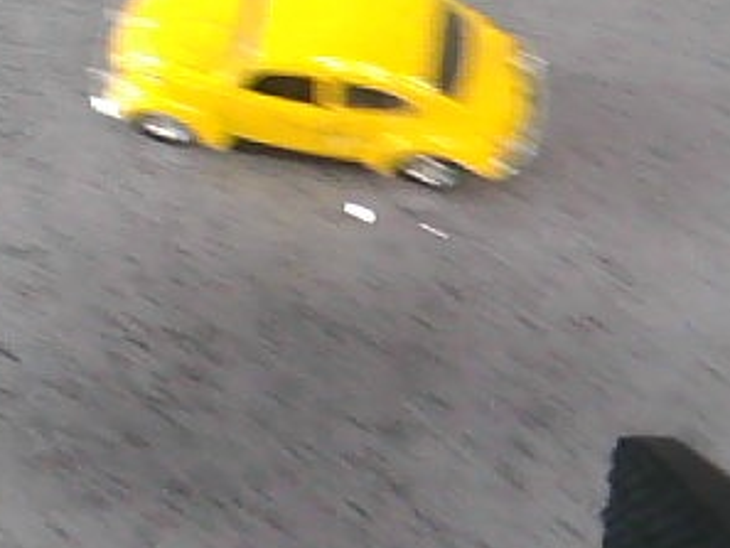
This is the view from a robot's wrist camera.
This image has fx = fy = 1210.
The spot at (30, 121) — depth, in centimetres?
31.8 centimeters

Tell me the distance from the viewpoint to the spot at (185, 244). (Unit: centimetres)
30.4 centimeters

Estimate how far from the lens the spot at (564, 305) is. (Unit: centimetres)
30.2 centimeters

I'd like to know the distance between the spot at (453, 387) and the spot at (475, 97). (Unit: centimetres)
7.1 centimeters

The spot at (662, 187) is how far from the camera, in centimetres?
31.8 centimeters

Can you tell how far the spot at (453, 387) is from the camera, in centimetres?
29.1 centimeters

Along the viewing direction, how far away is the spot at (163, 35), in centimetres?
30.3 centimeters

